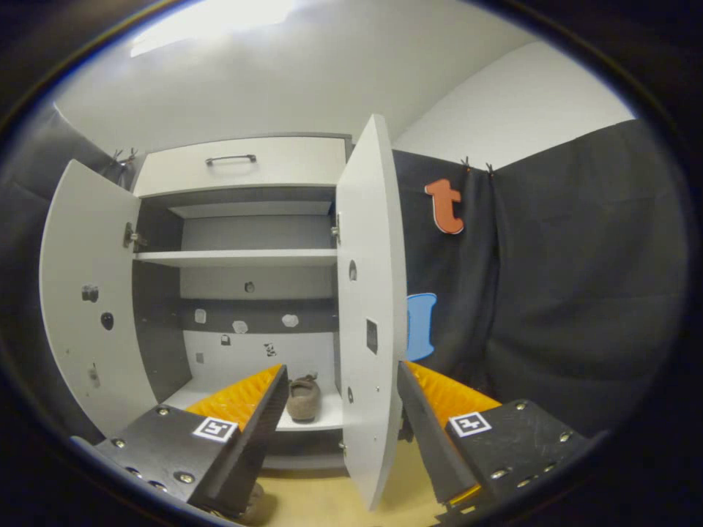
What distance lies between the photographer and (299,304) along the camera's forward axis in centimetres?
68.9

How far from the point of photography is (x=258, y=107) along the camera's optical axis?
159.9 centimetres

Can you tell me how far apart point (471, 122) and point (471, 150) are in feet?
1.078

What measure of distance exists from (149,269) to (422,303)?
88.4 centimetres

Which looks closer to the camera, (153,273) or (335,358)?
(153,273)

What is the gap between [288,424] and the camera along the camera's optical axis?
40.2cm

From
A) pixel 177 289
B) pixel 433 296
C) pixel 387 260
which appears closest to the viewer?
pixel 387 260

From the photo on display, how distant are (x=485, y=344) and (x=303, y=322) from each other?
31.23 inches

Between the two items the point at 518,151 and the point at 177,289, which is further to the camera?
the point at 518,151

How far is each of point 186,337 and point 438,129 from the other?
2.408m

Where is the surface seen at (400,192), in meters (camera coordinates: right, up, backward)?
(0.199, 0.324, -0.901)

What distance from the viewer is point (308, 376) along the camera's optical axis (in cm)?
65.0

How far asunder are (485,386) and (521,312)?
17.06 inches

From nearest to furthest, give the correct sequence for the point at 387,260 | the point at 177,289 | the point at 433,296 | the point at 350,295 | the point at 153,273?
the point at 387,260 < the point at 350,295 < the point at 153,273 < the point at 177,289 < the point at 433,296

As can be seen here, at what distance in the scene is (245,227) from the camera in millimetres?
659

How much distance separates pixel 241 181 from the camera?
1.355 ft

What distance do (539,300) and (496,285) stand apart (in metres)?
0.226

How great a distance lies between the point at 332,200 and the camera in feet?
1.828

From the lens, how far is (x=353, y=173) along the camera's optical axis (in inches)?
12.29

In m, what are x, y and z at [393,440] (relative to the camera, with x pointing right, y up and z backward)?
(0.049, -0.215, -0.181)

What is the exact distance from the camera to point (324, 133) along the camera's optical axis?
493 millimetres

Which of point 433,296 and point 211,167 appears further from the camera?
point 433,296

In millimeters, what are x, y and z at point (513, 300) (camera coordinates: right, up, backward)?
(682, -169, -807)
